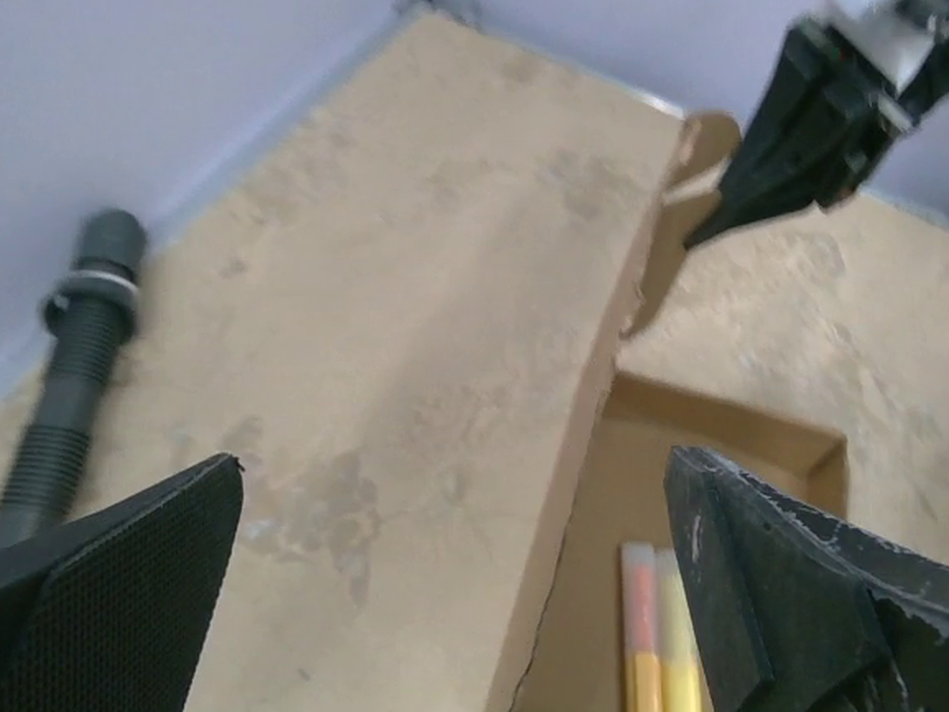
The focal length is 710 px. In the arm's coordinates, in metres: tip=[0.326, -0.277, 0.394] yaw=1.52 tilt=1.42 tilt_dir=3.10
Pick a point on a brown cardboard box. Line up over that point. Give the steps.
Brown cardboard box: pixel (560, 678)
Spot straight below the gripper: (487, 694)
Error right in the image: about 0.048 m
Error up in the image: about 0.010 m
Image right, in the arm's axes = (cos(yaw), sin(yaw)) = (cos(1.52), sin(1.52)) = (0.051, 0.999)
Image up, in the arm's axes = (-sin(yaw), cos(yaw)) = (-0.999, 0.051)
Move = error right * image right + error up * image up = 0.048 * (0.051, 0.999) + 0.010 * (-0.999, 0.051) = (-0.008, 0.048) m
New position = tip + move = (0.326, -0.277) + (-0.008, 0.048) = (0.318, -0.229) m
Length of the move = sqrt((-0.008)^2 + 0.048^2) = 0.049 m
Lined up before moving (within 0.02 m)? 0.049 >= 0.02, so no
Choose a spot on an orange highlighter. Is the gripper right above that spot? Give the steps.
Orange highlighter: pixel (637, 551)
Spot straight below the gripper: (487, 694)
Error right in the image: about 0.106 m
Error up in the image: about 0.094 m
Image right, in the arm's axes = (cos(yaw), sin(yaw)) = (cos(1.52), sin(1.52)) = (0.051, 0.999)
Image up, in the arm's axes = (-sin(yaw), cos(yaw)) = (-0.999, 0.051)
Move = error right * image right + error up * image up = 0.106 * (0.051, 0.999) + 0.094 * (-0.999, 0.051) = (-0.089, 0.111) m
New position = tip + move = (0.326, -0.277) + (-0.089, 0.111) = (0.237, -0.166) m
Length of the move = sqrt((-0.089)^2 + 0.111^2) = 0.142 m
Lined up (within 0.02 m)? 0.142 >= 0.02, so no
